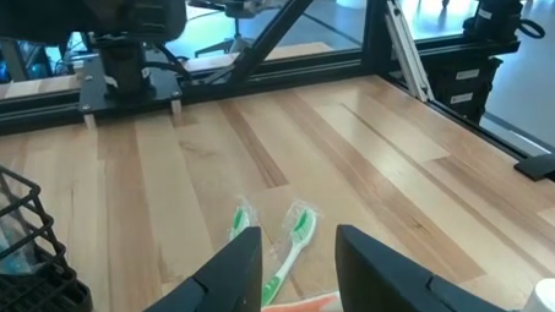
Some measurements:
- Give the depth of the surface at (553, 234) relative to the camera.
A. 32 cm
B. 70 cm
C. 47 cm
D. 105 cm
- A
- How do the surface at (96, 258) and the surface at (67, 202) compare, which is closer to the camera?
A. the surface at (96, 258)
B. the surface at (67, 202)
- A
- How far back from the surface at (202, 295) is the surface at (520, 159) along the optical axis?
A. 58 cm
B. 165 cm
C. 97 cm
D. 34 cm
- D
